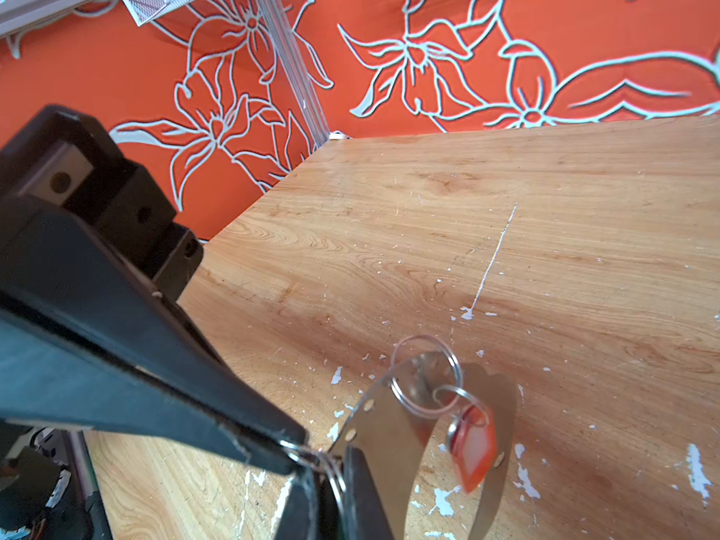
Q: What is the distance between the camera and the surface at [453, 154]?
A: approx. 23.9 inches
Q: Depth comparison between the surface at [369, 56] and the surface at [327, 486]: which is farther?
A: the surface at [369, 56]
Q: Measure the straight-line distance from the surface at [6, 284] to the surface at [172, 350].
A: approx. 1.6 inches
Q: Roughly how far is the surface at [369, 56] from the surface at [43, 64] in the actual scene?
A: approx. 22.3 inches
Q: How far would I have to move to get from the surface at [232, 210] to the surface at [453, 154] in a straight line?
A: approx. 19.6 inches
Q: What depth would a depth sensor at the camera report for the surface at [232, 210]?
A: approx. 31.6 inches
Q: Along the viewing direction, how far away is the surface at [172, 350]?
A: approx. 3.1 inches
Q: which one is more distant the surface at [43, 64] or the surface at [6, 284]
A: the surface at [43, 64]
